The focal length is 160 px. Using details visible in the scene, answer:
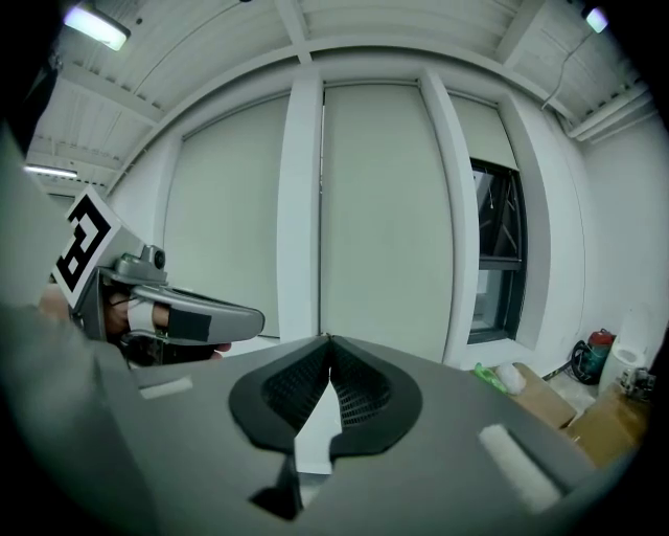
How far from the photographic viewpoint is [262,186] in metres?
0.99

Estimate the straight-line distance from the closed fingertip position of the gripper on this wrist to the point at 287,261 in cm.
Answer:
80.2

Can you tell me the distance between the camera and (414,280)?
877mm

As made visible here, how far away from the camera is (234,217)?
1038mm

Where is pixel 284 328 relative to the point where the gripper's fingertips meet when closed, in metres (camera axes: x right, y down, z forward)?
(-0.295, 0.332, 0.788)

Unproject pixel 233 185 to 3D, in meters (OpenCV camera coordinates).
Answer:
(-0.787, -0.613, 1.030)

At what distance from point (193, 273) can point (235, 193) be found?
0.81 metres

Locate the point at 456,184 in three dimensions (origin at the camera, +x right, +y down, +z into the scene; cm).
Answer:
(67.7, -44.5, 69.7)

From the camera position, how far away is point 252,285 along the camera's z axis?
104.5 centimetres

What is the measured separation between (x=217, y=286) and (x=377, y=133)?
1.64 m

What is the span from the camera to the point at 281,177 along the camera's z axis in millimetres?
841

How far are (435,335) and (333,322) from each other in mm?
666

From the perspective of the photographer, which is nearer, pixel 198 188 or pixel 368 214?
pixel 368 214

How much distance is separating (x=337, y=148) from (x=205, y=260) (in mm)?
1334

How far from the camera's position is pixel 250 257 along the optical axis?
1033mm

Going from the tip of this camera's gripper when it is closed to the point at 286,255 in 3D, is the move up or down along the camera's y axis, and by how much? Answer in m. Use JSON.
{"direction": "up", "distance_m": 0.102}

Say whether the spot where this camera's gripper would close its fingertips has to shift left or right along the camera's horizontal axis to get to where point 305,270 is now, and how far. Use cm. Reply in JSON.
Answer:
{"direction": "left", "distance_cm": 15.2}

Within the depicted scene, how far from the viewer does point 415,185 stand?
2.775 ft

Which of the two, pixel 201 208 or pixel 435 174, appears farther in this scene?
pixel 201 208

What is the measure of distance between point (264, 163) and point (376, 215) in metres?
0.88

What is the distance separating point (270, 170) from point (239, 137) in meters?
0.55

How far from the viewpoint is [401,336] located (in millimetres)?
905

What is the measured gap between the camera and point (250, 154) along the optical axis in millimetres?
999

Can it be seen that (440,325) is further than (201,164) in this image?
No

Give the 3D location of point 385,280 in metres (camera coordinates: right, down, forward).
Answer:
(0.298, 0.091, 0.905)
